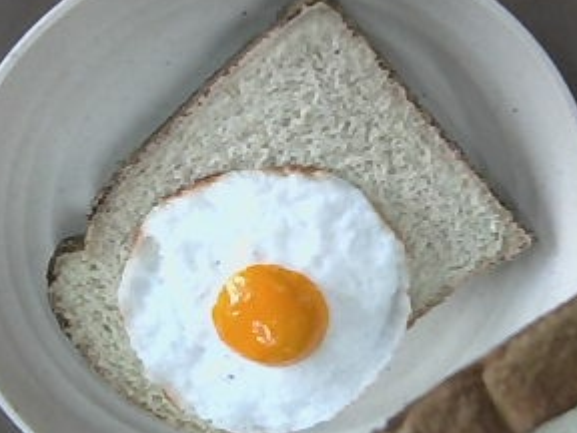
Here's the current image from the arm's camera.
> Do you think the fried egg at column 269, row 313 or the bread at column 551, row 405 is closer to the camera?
The bread
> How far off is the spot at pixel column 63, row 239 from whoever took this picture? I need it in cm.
29 cm
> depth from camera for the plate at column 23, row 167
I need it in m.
0.28 m
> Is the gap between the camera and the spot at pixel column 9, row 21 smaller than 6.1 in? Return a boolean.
False
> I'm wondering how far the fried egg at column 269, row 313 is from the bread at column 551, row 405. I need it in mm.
139 mm
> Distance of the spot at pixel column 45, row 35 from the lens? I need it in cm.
25 cm
